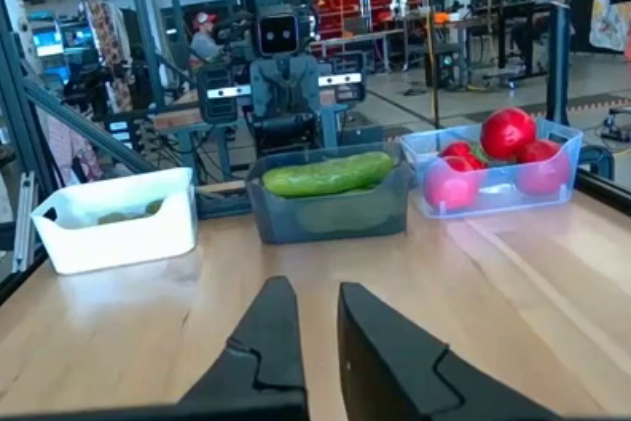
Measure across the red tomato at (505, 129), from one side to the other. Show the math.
Real size ≈ 5.6 cm
Edge pixels: (492, 114), (520, 147)
Size in pixels = √((520 - 492)² + (147 - 114)²) = 43 px
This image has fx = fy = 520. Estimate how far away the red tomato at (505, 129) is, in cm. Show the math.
Distance from the camera = focal length · real size / size in pixels = 520 · 5.6 / 43 = 67.7 cm
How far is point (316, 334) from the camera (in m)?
0.438
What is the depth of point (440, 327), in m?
0.421
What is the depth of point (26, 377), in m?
0.435
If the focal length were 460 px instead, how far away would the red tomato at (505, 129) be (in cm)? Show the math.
Distance from the camera = focal length · real size / size in pixels = 460 · 5.6 / 43 = 59.9 cm
